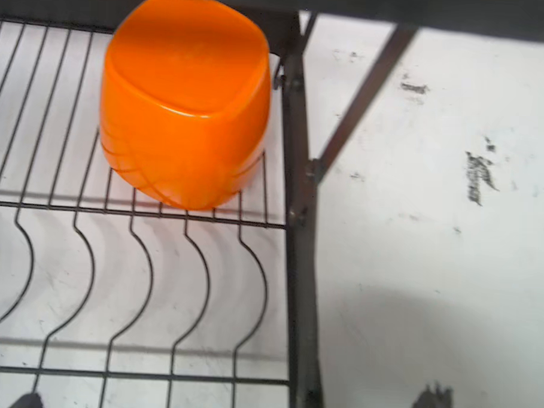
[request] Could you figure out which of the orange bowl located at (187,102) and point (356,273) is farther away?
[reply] The more distant is point (356,273).
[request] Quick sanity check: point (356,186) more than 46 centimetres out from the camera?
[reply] No.
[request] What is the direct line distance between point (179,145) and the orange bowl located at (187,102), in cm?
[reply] Around 2.3 centimetres, point to point.
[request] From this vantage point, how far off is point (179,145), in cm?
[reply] About 21.6 centimetres.
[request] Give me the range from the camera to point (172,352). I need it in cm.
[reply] It's about 22.9 centimetres away.
